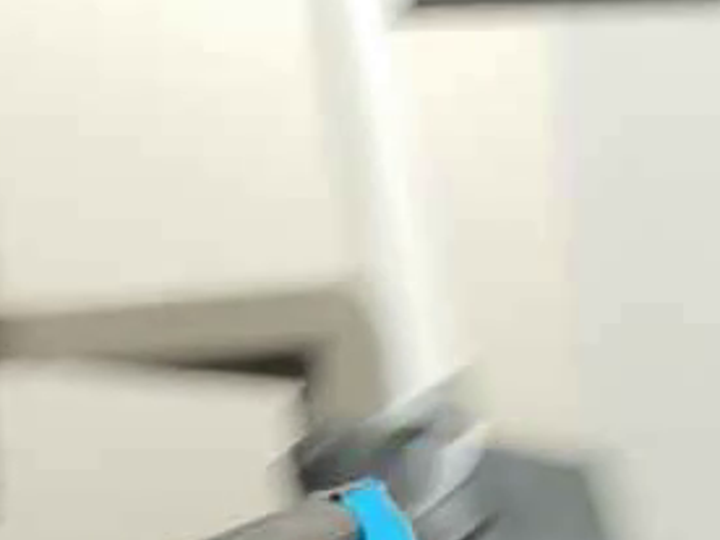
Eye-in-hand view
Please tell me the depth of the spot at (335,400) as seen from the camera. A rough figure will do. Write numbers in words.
Three hundred thirty-seven millimetres
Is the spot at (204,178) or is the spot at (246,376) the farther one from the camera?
The spot at (204,178)
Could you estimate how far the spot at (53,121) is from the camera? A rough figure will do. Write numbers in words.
Nine hundred eighty-three millimetres
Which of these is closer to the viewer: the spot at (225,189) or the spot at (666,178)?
The spot at (666,178)
